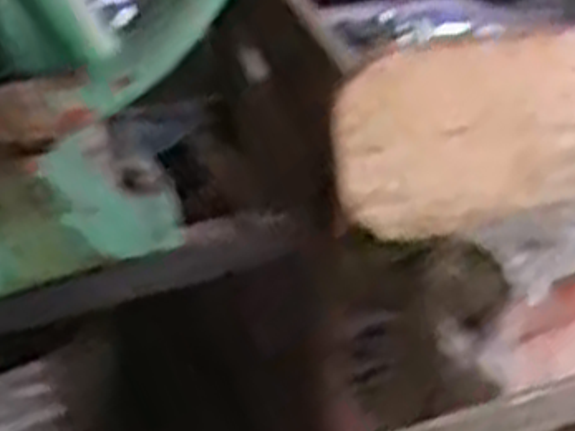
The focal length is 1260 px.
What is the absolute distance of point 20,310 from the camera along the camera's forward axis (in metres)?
0.910

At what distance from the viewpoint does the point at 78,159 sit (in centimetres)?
84.9

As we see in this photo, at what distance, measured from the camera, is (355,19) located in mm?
1201

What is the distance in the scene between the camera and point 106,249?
90.5 cm

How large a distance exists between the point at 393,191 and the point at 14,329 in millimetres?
291

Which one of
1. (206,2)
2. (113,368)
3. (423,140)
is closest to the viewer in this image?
(206,2)

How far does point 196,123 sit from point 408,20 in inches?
9.46

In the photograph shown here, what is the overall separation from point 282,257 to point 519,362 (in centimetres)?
19.9

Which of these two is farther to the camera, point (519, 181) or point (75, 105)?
point (519, 181)

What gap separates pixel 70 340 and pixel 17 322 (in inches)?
4.77

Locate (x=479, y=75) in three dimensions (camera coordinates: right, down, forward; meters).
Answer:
(0.140, -0.103, 0.918)

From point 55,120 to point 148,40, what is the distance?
0.274ft

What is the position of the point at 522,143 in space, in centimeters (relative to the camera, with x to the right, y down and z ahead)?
(17.7, -5.4, 94.1)

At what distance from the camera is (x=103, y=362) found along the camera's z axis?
1.069 metres

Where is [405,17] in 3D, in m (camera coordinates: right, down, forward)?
(0.113, -0.191, 1.217)

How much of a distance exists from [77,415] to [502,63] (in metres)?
0.470

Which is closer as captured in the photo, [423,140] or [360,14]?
[423,140]

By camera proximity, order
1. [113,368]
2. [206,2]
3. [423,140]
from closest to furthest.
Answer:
[206,2]
[423,140]
[113,368]

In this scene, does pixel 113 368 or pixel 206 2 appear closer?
pixel 206 2

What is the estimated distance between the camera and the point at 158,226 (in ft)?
3.011

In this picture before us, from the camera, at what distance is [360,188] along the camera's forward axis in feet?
3.095

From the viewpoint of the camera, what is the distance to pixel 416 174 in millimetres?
938

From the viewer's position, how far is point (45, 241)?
0.874 meters
